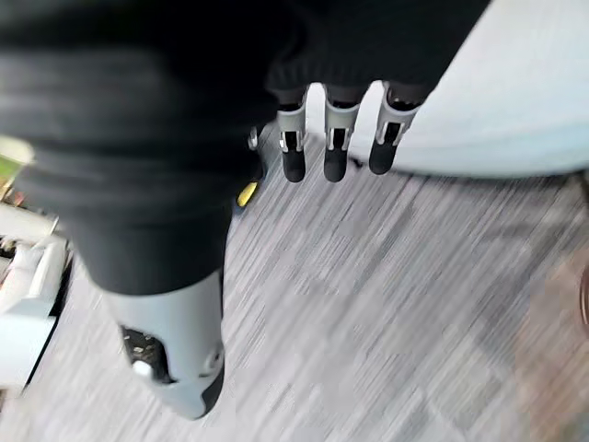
Input: Estimate the camera's range to point 190,402. Answer in centimeters. Just the number.
Output: 8.6
Input: Who's closer to the camera, point 526,191 or point 225,243?
Output: point 225,243
Input: Does point 367,185 or point 231,292 sit farther from the camera?
Output: point 231,292
Input: which one is more distant point 313,406 or point 60,115
Output: point 313,406
Input: what is distance between point 313,406 and point 60,115
Answer in centimeters. Just the number.
Output: 86.2
Input: Estimate, in the real 3D scene, the distance from point 231,292 to point 367,185. Answer in centimeters. Just the number.
Output: 67.2
Input: Kindly provide the distance between point 190,402 and point 526,191. Answer in centimeters. Just the number.
Output: 72.6
